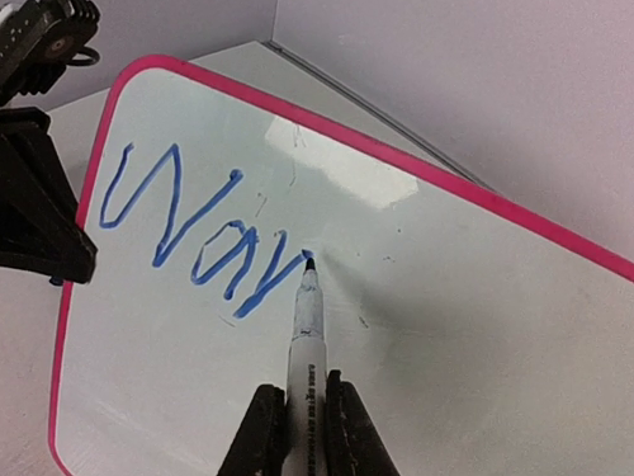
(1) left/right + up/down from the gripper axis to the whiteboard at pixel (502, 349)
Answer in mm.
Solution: right 68 mm, then down 25 mm
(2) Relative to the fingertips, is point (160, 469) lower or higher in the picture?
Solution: lower
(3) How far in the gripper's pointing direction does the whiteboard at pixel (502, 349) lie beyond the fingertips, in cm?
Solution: ~3.3 cm
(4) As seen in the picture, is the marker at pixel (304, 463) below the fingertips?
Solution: yes
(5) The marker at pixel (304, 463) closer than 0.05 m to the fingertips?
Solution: yes
